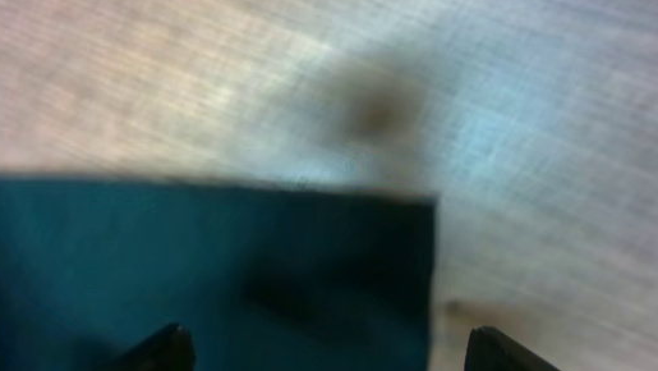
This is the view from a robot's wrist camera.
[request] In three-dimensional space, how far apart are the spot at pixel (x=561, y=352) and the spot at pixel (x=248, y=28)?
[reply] about 12.1 centimetres
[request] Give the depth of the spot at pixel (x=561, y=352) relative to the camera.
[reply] about 10.9 centimetres
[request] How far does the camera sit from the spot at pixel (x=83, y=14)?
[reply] about 12.0 centimetres
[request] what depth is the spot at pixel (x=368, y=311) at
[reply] about 11.4 centimetres
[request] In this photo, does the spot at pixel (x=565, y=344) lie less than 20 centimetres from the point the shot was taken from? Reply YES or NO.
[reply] YES
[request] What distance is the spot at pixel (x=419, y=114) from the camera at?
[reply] about 11.0 centimetres
